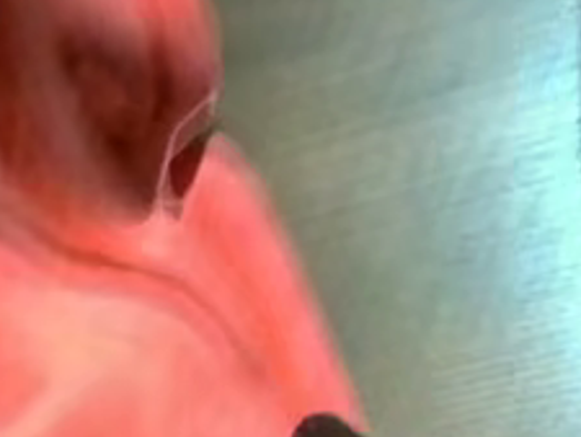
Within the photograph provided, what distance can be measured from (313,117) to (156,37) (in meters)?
0.031

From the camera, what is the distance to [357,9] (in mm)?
140

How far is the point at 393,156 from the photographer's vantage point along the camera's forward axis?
154mm

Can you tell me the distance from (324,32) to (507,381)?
0.082 metres

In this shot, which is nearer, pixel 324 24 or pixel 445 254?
pixel 324 24

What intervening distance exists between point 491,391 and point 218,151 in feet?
0.247

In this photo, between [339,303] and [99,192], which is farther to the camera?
[339,303]

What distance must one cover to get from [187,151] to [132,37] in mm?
23

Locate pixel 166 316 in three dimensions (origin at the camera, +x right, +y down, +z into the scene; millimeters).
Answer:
(-25, 19, 166)

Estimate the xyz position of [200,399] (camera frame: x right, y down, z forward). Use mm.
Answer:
(-19, 37, 178)

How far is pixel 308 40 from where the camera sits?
0.466ft

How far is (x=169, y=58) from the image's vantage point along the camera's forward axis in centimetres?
14.1

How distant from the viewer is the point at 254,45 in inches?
5.59

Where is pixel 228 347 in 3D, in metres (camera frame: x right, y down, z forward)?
(-0.013, 0.026, 0.172)

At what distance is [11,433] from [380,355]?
0.259 ft

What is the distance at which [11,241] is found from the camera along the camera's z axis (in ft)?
0.506

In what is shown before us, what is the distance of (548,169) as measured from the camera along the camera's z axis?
0.157 meters

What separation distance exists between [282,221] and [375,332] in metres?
0.031

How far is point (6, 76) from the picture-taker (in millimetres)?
139

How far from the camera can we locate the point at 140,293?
162 millimetres

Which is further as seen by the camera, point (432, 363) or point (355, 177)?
point (432, 363)
